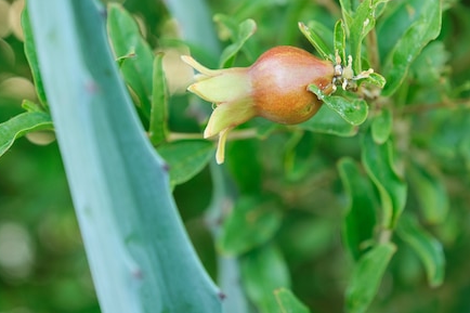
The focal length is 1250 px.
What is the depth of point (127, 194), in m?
0.409
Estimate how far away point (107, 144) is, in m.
0.405
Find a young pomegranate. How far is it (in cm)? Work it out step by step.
Pixel: (262, 90)
Edges: (190, 91), (334, 73)
Span in pixels = √((334 - 190)² + (91 - 73)²) = 145 px
True span ≈ 4.8 cm
Depth = focal length · true span / span in pixels = 1250 · 4.8 / 145 = 41.4 cm
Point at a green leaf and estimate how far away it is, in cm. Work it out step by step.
Pixel: (133, 54)
Edges: (115, 3), (149, 115)
Span in pixels = √((149 - 115)² + (115 - 3)²) = 117 px
True span ≈ 4.5 cm
Depth = focal length · true span / span in pixels = 1250 · 4.5 / 117 = 48.1 cm
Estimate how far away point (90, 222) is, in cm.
39.9
